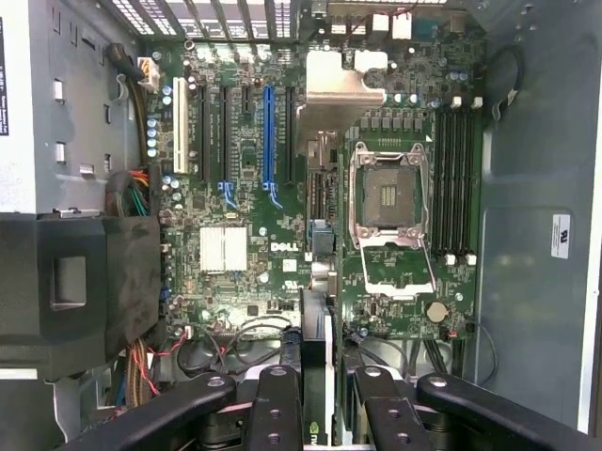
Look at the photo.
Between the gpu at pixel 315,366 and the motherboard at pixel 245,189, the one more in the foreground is the gpu.
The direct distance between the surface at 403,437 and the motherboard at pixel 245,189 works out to 30 cm.
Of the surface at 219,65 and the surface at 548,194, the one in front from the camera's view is the surface at 548,194.
